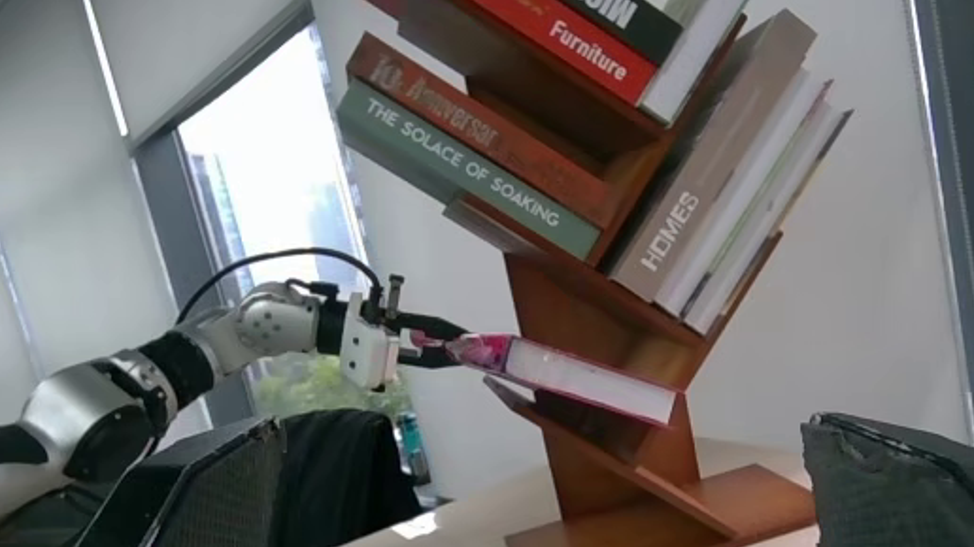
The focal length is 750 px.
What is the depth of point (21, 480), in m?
0.464
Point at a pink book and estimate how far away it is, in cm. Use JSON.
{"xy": [518, 361], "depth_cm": 58.5}
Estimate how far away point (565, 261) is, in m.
0.556
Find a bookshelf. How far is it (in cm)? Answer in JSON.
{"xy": [616, 455], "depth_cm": 63.1}
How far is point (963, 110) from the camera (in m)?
0.806
